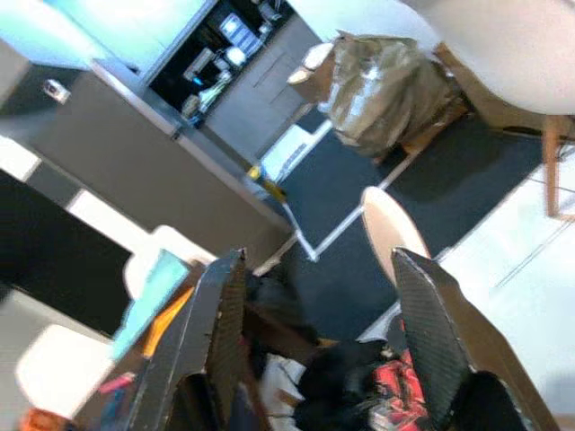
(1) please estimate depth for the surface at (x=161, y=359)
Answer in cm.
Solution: approximately 6.9 cm
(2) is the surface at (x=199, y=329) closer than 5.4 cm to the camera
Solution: nope
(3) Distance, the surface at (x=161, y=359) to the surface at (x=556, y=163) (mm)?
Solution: approximately 987 mm
